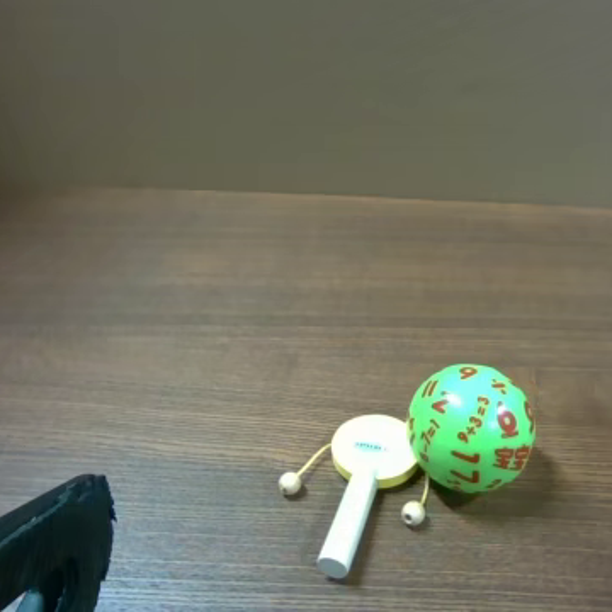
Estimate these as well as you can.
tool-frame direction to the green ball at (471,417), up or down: down
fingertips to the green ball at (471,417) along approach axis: 0.142 meters
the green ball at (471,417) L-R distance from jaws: 0.044 meters right
